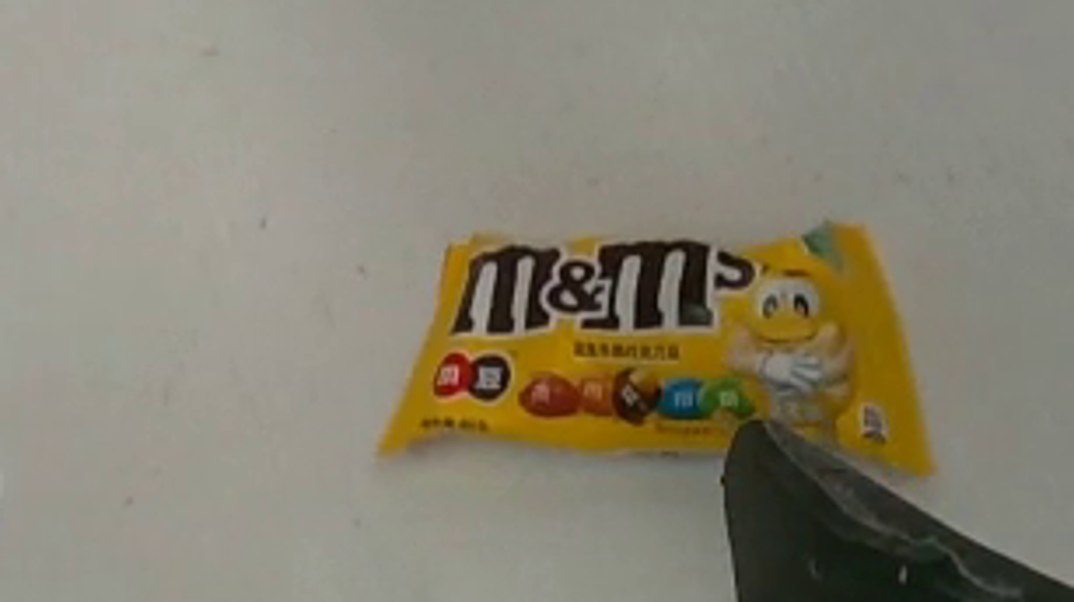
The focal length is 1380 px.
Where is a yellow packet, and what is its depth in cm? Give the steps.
Position in the image: (578, 341)
Edge pixels: (428, 333), (904, 349)
Span in pixels = √((904 − 428)² + (349 − 333)²) = 476 px
Actual span ≈ 11.6 cm
Depth = focal length × actual span ÷ span in pixels = 1380 × 11.6 ÷ 476 = 33.6 cm
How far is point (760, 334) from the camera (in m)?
0.31
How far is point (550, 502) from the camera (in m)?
0.35
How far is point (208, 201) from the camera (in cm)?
41.8
